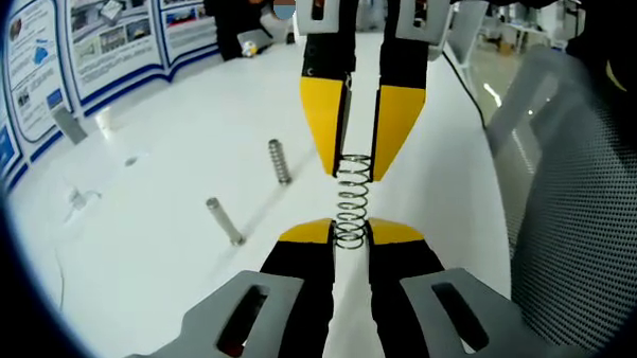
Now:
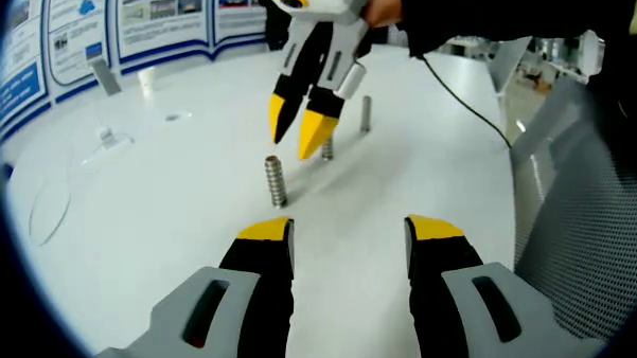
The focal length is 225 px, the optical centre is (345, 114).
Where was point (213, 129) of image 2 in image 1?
[169, 168]
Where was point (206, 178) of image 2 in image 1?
[169, 228]
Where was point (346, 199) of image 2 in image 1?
hidden
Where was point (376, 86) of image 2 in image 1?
hidden
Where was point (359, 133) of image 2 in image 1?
hidden
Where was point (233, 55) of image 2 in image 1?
[188, 73]
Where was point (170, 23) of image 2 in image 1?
[122, 53]
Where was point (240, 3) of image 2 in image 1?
[187, 18]
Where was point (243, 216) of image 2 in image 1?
[211, 267]
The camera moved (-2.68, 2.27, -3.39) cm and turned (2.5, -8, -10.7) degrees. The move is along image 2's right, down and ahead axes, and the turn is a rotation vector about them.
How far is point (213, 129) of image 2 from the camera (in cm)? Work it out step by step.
In image 1: (169, 168)
Lens distortion: too large to triangulate
Estimated depth ≈ 34.7 cm
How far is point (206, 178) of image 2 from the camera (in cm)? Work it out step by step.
In image 1: (169, 228)
Lens distortion: too large to triangulate
Estimated depth ≈ 23.2 cm
